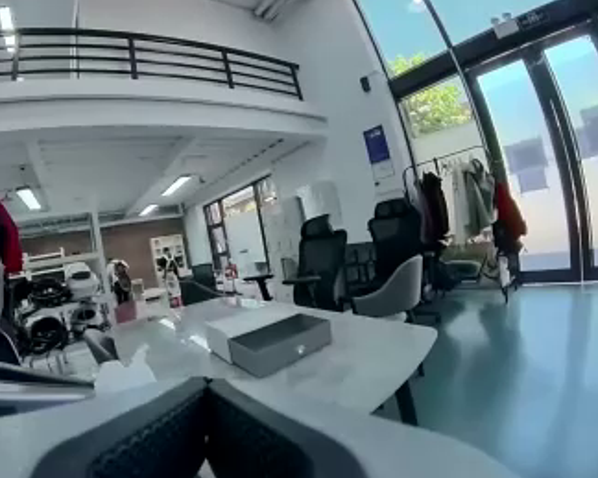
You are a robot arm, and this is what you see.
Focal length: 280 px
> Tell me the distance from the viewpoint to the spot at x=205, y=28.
Approx. 3.22 m
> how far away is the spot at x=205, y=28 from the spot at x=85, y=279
Approx. 3.66 m
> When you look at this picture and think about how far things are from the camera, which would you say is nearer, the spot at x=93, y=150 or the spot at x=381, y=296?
The spot at x=381, y=296
